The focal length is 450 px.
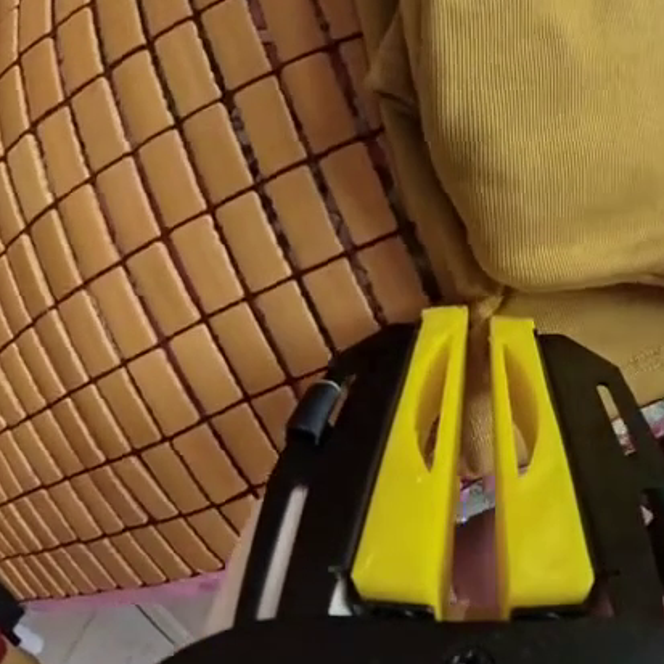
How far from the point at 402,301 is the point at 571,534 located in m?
0.132

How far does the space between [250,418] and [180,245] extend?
0.271 feet

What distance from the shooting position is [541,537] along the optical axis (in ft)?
0.203

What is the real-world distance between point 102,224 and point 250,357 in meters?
0.093

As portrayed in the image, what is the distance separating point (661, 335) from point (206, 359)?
204 millimetres

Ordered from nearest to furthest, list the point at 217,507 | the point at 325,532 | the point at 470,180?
the point at 325,532, the point at 470,180, the point at 217,507

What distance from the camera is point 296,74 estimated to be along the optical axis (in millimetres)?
169

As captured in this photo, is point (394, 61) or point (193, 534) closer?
point (394, 61)

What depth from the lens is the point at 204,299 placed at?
0.202 m

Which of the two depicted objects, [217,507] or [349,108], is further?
[217,507]

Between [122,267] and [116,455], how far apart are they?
3.88 inches

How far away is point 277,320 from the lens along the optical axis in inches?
7.81

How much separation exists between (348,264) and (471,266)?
0.167 ft

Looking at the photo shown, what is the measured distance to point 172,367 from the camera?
213mm

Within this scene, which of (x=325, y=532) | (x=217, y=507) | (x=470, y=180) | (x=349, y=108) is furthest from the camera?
(x=217, y=507)

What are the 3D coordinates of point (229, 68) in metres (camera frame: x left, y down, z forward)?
(0.050, -0.106, 0.174)

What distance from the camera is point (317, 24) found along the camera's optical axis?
162 mm

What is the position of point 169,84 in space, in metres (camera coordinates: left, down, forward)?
(0.077, -0.103, 0.180)

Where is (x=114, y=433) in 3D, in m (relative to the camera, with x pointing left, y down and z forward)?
(0.116, 0.051, 0.230)

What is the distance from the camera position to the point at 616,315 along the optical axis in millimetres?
160

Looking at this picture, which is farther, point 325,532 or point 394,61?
point 394,61

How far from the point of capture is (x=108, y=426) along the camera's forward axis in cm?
23.0

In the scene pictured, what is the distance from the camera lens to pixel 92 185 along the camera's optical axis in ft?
0.651
